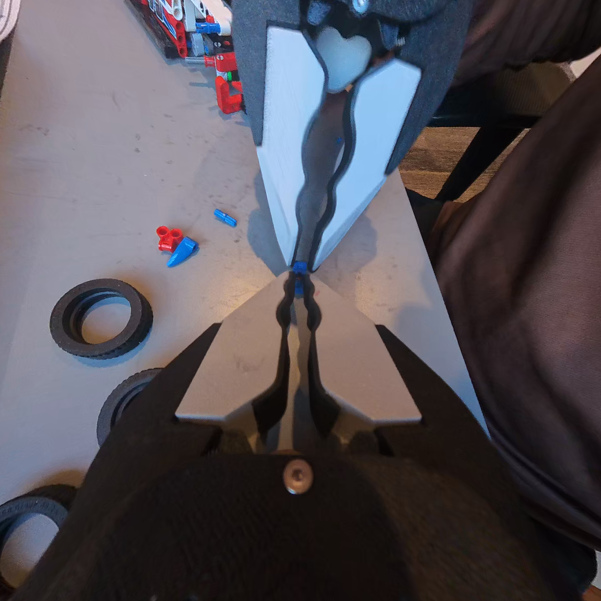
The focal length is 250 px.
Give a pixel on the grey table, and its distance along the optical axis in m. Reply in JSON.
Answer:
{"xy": [97, 162], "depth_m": 0.177}

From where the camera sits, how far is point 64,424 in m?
0.124

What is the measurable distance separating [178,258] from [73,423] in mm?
100

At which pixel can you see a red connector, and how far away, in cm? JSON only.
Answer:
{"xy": [169, 238], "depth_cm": 16.2}

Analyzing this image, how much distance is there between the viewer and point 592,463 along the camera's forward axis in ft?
0.482

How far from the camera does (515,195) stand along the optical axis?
0.639 ft

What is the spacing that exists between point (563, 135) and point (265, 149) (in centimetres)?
21.1

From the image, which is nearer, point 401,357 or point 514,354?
point 401,357

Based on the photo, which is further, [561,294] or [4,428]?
[561,294]

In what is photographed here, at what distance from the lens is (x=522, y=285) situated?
16.9 cm

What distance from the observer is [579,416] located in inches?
5.67

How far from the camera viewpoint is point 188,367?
78mm

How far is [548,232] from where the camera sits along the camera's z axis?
0.165 m

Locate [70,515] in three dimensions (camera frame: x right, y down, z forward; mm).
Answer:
(-44, 41, 48)

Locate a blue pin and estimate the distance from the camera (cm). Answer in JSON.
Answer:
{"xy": [225, 217], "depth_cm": 17.5}

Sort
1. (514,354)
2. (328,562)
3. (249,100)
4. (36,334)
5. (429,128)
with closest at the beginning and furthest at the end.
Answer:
1. (328,562)
2. (249,100)
3. (36,334)
4. (514,354)
5. (429,128)

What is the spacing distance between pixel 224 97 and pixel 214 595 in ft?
0.876

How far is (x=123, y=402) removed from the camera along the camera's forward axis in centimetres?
11.5

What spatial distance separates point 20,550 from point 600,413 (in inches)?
11.24

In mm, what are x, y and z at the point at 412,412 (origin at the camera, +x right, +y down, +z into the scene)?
(29, 29, 66)
